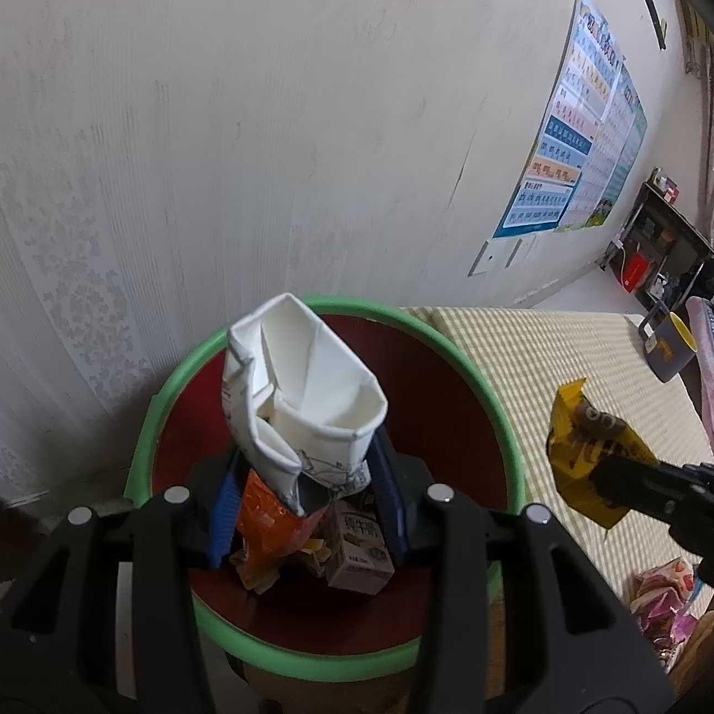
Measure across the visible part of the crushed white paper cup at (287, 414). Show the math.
Real span ≈ 4.2 cm
Edges: (242, 450), (359, 359)
Span in pixels = sqrt((359 - 242)^2 + (450 - 359)^2) = 148 px
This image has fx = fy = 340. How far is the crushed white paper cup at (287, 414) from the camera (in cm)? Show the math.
Depth = focal length * real span / span in pixels = 340 * 4.2 / 148 = 9.6 cm
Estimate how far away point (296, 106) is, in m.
0.235
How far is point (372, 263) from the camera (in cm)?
45.2
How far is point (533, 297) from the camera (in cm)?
106.8
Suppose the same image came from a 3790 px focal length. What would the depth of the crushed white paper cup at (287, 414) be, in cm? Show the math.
Depth = focal length * real span / span in pixels = 3790 * 4.2 / 148 = 107.6 cm
